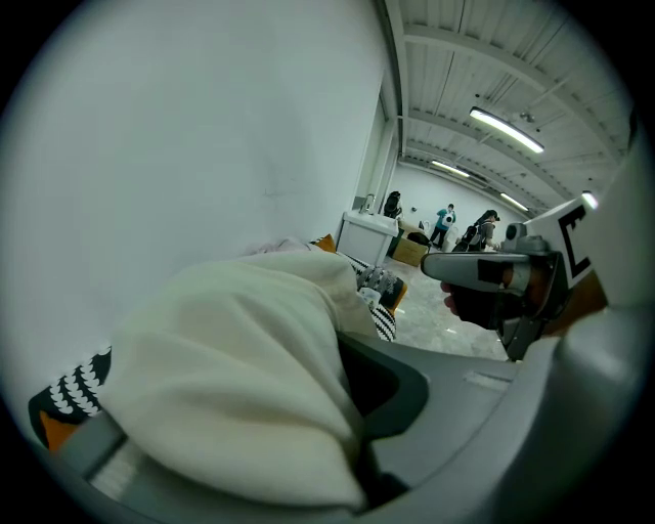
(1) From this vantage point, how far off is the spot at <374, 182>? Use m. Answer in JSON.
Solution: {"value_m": 2.747}
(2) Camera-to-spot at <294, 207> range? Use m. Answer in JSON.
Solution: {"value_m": 0.685}
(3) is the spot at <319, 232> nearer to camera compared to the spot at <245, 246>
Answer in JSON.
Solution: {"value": false}
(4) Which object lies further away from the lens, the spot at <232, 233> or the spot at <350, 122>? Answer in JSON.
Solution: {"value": "spot at <350, 122>"}
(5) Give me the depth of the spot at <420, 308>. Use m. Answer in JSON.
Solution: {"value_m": 1.655}
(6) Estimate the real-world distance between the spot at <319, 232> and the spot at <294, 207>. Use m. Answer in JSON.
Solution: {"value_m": 0.377}
